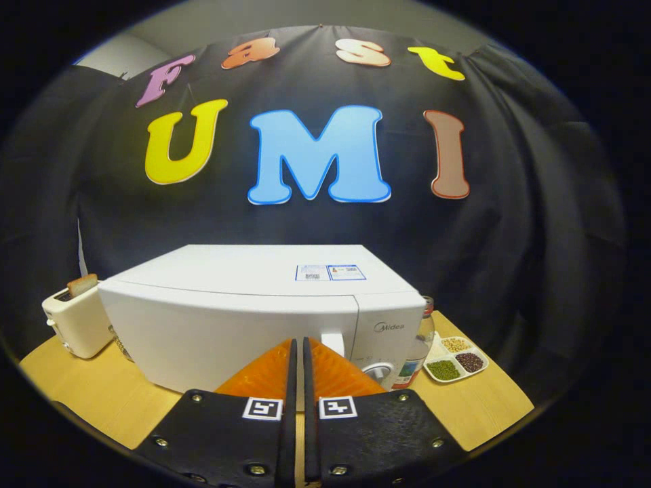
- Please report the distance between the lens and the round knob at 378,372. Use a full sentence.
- The estimated depth of the round knob at 378,372 from the camera is 20.0 centimeters.
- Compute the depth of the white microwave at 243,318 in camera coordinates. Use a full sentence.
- The white microwave at 243,318 sits 16.9 centimeters from the camera.
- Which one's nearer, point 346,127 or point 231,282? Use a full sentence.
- Comparing how far point 346,127 and point 231,282 are from the camera, the nearer is point 231,282.
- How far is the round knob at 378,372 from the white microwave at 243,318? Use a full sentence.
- From the round knob at 378,372 to the white microwave at 243,318 it is 16.0 centimeters.
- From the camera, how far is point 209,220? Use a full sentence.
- In this image, the depth of point 209,220 is roughly 55.0 centimeters.
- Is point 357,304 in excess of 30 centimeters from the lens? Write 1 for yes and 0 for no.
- 0
